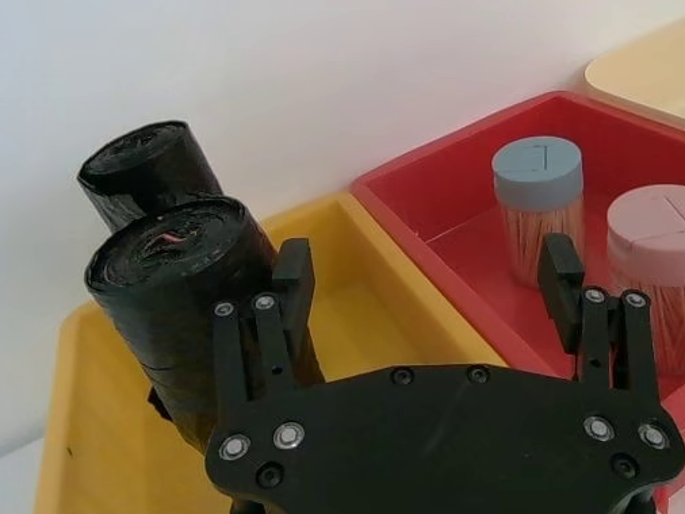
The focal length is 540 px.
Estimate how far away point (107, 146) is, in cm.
24.1
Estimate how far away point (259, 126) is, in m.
0.319
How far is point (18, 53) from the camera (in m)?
0.256
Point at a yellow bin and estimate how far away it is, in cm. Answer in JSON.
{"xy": [119, 467], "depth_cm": 26.4}
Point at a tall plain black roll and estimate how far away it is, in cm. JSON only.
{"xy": [152, 169], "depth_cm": 22.1}
